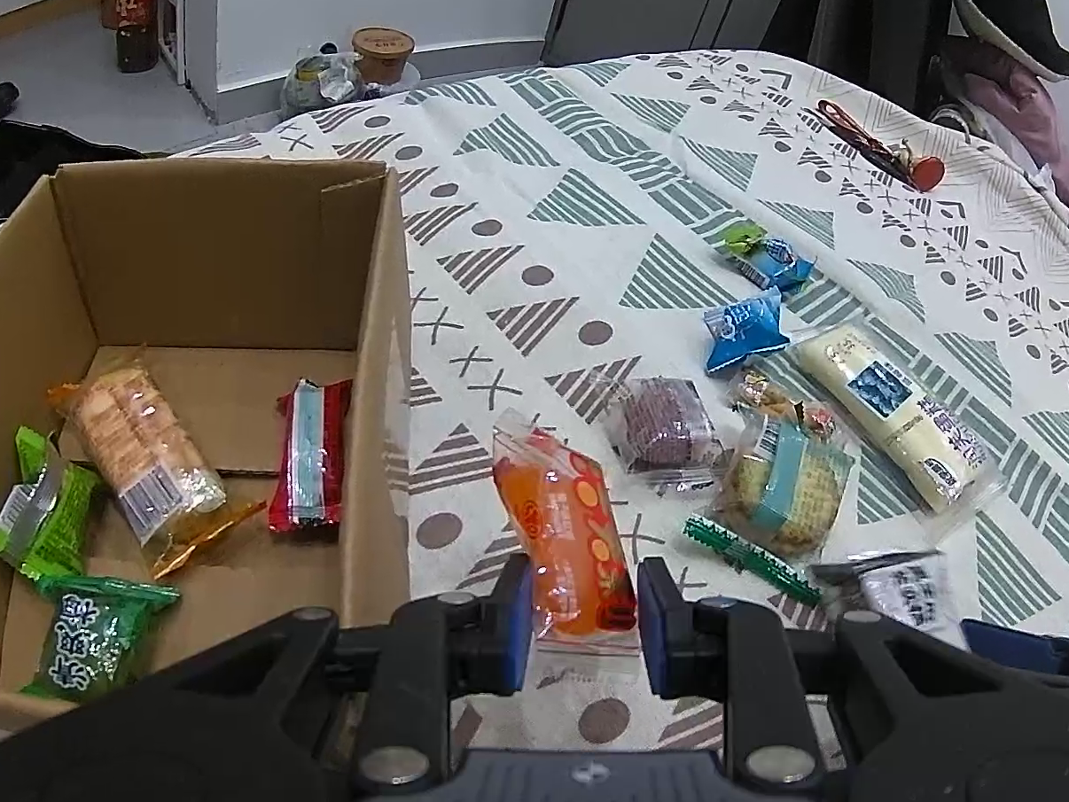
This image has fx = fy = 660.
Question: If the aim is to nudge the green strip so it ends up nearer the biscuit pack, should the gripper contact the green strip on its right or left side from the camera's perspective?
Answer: right

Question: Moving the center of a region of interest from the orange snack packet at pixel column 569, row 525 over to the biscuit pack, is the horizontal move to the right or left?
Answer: left

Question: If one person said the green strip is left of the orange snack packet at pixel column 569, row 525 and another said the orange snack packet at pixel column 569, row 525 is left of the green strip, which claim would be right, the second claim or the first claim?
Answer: the second claim

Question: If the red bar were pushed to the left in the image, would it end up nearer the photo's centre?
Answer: no

